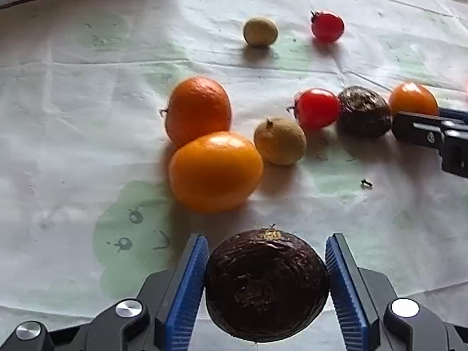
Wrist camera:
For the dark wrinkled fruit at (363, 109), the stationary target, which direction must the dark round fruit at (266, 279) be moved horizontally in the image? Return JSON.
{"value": "right"}
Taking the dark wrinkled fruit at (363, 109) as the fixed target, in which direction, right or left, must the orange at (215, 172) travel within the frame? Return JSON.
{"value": "right"}
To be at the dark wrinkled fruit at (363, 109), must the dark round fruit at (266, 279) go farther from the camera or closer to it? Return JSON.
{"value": "farther"}
